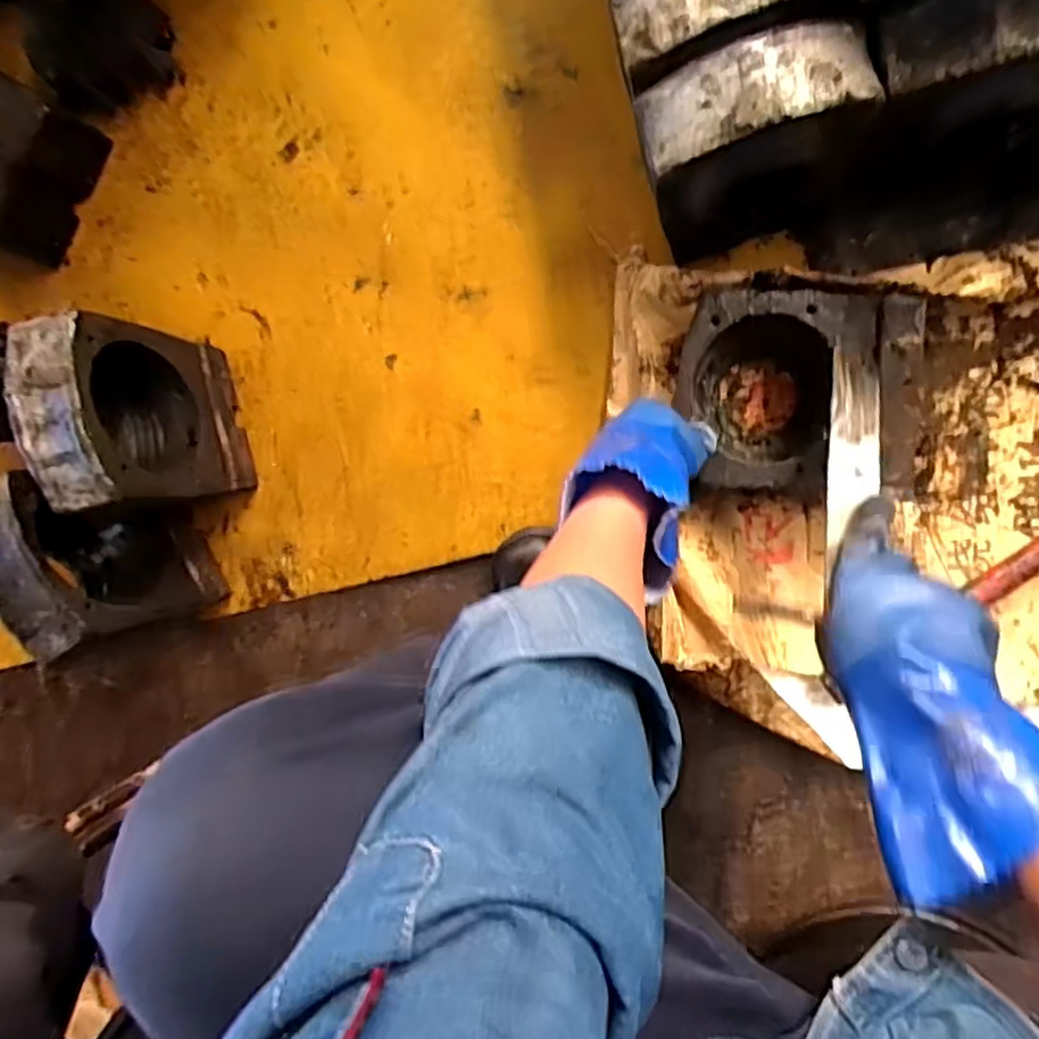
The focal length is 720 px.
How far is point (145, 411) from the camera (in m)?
0.621
